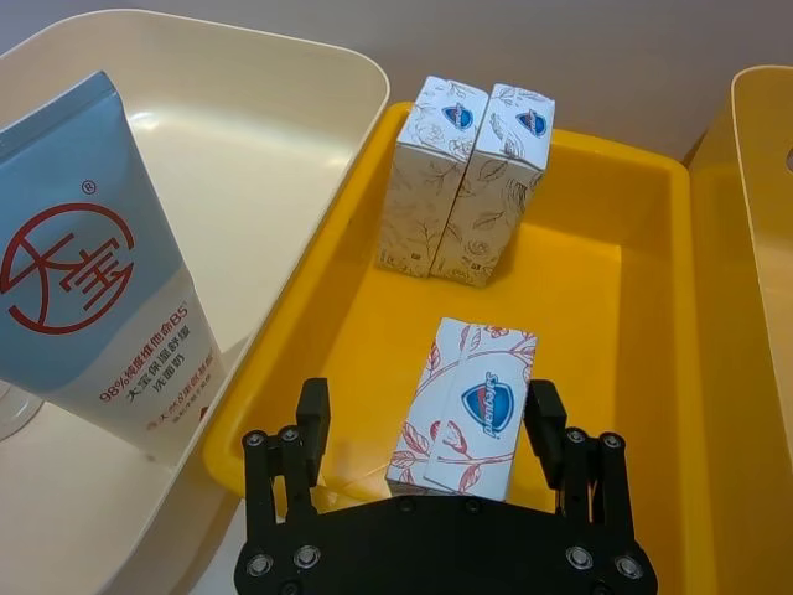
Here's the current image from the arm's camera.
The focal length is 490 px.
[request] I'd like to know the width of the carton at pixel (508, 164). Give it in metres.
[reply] About 0.033 metres.
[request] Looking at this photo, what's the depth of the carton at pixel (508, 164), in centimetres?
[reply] The depth is 22.7 centimetres.
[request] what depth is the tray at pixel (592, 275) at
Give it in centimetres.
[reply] The tray at pixel (592, 275) sits about 31.7 centimetres away.
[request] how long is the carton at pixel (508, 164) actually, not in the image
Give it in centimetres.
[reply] Best guess, 11.3 centimetres.
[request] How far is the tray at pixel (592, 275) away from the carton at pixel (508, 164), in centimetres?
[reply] Straight line: 12.7 centimetres.
